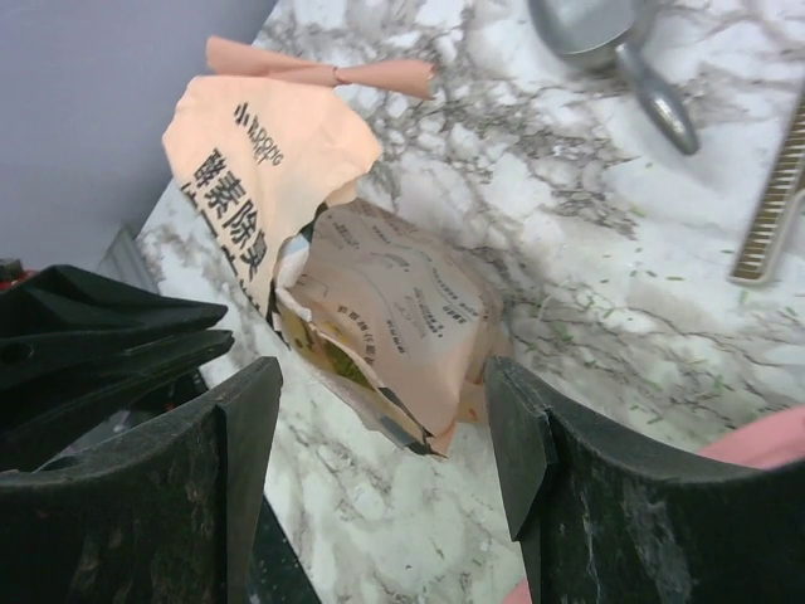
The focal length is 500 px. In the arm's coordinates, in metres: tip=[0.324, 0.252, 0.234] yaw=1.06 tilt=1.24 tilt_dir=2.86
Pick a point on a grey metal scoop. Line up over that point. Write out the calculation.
Grey metal scoop: at (594, 34)
Where the gripper would land: (574, 409)
Gap right in the image ≈ 0.048 m
Gap up in the image ≈ 0.273 m
Image right, in the arm's axes = (cos(yaw), sin(yaw)) = (cos(1.06), sin(1.06)) = (0.489, 0.872)
Image up, in the arm's axes = (-sin(yaw), cos(yaw)) = (-0.872, 0.489)
Move = gap right · image right + gap up · image up = 0.048 · (0.489, 0.872) + 0.273 · (-0.872, 0.489) = (-0.215, 0.175) m
Goal = tip + move = (0.324, 0.252) + (-0.215, 0.175) = (0.109, 0.427) m
Distance to move = √((-0.215)² + 0.175²) = 0.277 m
Lined up already (within 0.02 m)? 0.277 ≥ 0.02, so no
